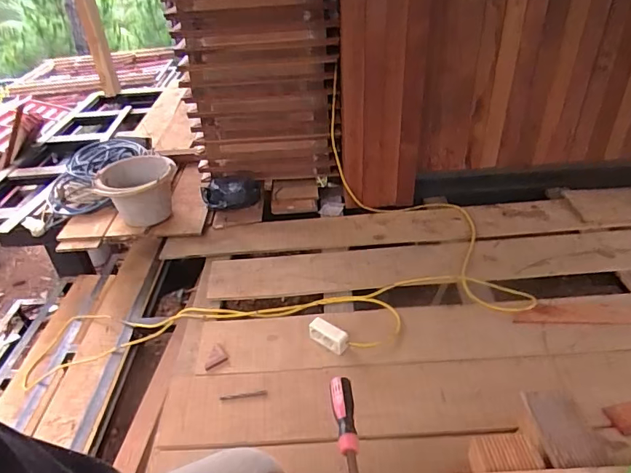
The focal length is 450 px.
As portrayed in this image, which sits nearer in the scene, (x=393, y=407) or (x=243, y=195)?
(x=393, y=407)

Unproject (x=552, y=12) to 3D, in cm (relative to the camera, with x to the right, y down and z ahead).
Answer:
(76.0, -72.1, 149.0)

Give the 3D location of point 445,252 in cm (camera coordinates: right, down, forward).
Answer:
(43.1, 5.2, 152.6)

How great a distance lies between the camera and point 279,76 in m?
1.64

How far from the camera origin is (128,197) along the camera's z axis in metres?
1.53

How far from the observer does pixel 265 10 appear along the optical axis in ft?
4.88

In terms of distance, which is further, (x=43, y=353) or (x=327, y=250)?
(x=43, y=353)

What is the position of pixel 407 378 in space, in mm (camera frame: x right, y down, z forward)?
(224, 350, 1127)

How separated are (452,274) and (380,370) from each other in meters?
0.44

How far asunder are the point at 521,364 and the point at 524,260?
1.408 feet

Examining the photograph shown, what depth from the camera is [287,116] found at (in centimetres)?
173.5

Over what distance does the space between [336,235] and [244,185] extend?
417 mm

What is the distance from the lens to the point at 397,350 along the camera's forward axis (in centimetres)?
119.6

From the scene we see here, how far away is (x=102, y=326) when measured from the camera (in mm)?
1659

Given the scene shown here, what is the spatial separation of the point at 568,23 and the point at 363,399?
1.37 meters

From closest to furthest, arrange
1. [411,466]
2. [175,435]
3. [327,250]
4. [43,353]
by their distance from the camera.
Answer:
1. [411,466]
2. [175,435]
3. [327,250]
4. [43,353]

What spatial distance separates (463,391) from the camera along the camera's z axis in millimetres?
1084

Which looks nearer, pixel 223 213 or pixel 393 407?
pixel 393 407

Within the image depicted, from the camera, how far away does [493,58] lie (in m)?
1.60

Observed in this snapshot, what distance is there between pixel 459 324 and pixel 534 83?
3.272 ft

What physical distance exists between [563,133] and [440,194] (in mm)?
495

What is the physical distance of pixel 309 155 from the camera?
1819 mm

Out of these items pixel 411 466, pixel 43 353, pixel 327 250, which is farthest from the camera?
pixel 43 353
